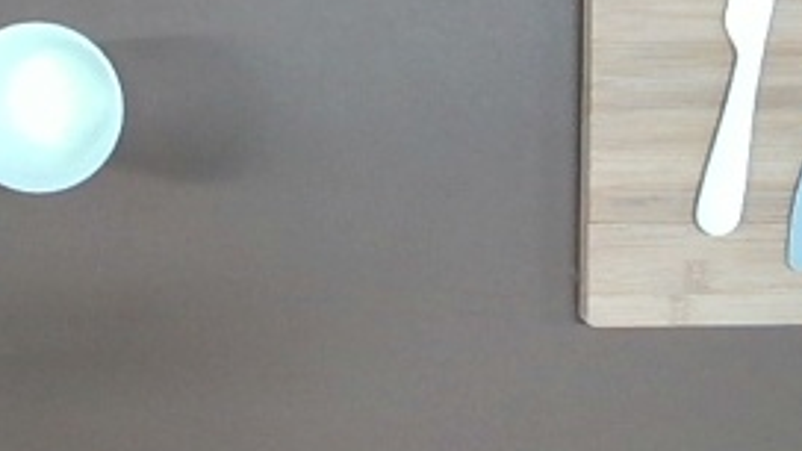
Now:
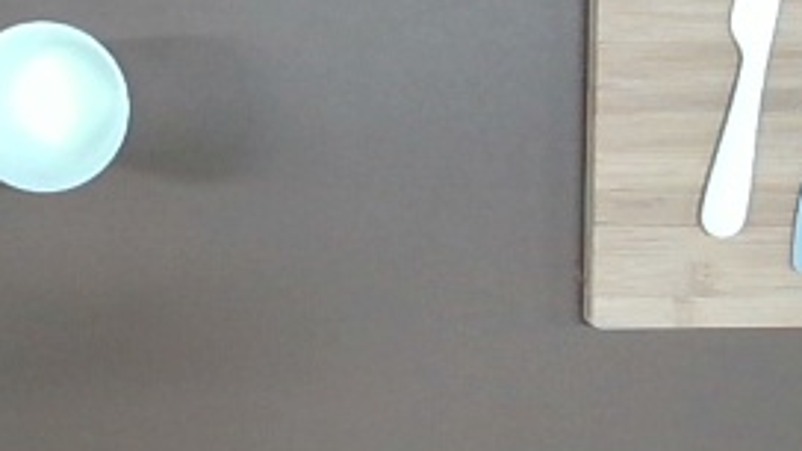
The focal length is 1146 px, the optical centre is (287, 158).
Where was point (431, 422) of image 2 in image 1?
[428, 422]
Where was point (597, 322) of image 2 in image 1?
[592, 321]
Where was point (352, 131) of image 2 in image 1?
[347, 130]
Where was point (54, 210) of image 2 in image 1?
[49, 211]
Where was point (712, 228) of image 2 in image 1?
[707, 226]
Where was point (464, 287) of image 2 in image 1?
[460, 286]
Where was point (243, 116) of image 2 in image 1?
[238, 116]
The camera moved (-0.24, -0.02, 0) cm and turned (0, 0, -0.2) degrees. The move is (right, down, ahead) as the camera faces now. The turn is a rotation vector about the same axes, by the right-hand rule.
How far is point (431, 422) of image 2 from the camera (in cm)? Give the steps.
In image 1: (428, 422)
Lens distortion: small
Corrected for the turn = (428, 422) rotated by (0, 0, 0.2) degrees = (427, 422)
Shift in x = 427 − 431 = -4 px, too small to triangulate
Depth ≈ 60.5 cm
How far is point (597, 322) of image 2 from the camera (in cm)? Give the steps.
In image 1: (592, 321)
Lens distortion: small
Corrected for the turn = (592, 321) rotated by (0, 0, 0.2) degrees = (591, 322)
Shift in x = 591 − 597 = -6 px, too small to triangulate
Depth ≈ 59.1 cm
